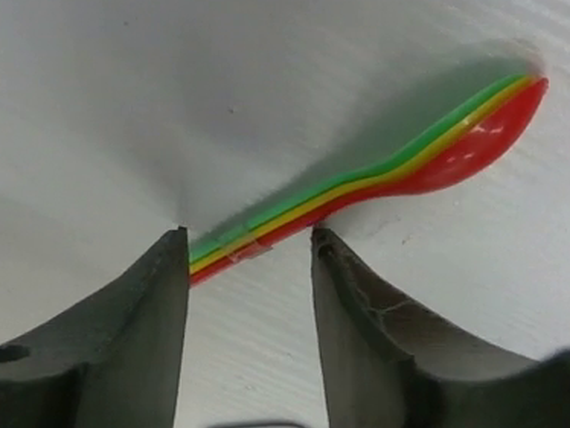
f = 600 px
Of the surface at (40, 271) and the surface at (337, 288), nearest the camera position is the surface at (337, 288).
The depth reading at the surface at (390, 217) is one hundred forty millimetres.
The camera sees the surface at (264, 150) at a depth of one hundred thirty-two millimetres.
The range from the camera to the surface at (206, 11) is one hundred eleven millimetres.
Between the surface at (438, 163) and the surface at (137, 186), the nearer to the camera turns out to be the surface at (438, 163).
